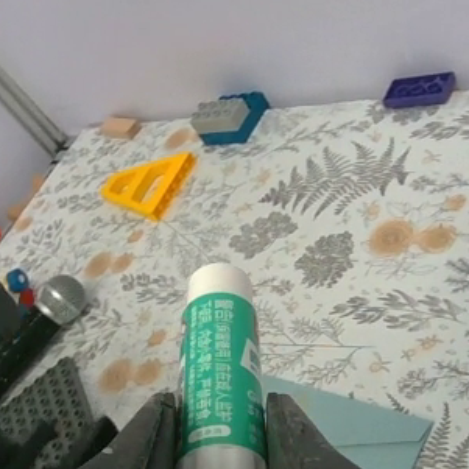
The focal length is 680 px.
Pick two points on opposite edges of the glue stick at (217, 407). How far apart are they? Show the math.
Real span ≈ 1.7 cm
Edges: (181, 407), (262, 407)
Span in the image = 262 − 181 = 81 px
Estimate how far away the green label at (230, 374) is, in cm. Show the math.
Real span ≈ 1.7 cm
Edges: (181, 374), (259, 375)
Span in the image = √((259 − 181)² + (375 − 374)²) = 78 px
Depth = focal length × real span / span in the image = 680 × 1.7 / 78 = 14.8 cm
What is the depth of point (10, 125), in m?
1.04
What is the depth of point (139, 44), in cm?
80.8
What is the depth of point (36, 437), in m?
0.42
